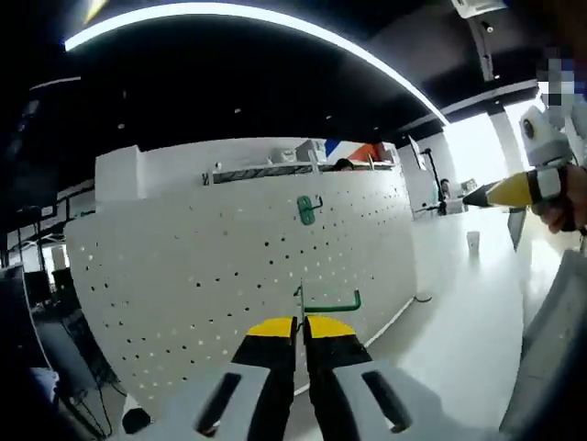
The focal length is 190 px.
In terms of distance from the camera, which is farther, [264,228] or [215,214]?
[264,228]

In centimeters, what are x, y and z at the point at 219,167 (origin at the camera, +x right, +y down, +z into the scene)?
(-90.7, -66.6, 208.6)

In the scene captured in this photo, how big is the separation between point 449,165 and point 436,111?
181.2 centimetres

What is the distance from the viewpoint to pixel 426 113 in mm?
3503

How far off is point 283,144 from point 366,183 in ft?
10.23

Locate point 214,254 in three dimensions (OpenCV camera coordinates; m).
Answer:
(-0.102, 0.037, 0.222)

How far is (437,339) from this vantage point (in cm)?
27.4

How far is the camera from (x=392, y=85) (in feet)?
8.20

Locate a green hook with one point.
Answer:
[332,309]

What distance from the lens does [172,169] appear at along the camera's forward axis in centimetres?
225.3

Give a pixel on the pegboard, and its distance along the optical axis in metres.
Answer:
(211, 276), 0.217 metres

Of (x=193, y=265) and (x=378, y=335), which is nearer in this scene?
(x=193, y=265)

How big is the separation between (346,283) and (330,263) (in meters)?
0.06

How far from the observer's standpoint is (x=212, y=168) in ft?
6.67

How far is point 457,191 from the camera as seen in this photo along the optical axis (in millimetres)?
2882

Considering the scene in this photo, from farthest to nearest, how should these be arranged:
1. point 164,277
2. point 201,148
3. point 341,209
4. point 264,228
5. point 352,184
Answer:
1. point 201,148
2. point 352,184
3. point 341,209
4. point 264,228
5. point 164,277

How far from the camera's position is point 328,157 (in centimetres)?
385.6

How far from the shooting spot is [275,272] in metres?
0.26

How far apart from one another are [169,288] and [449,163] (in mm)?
5974
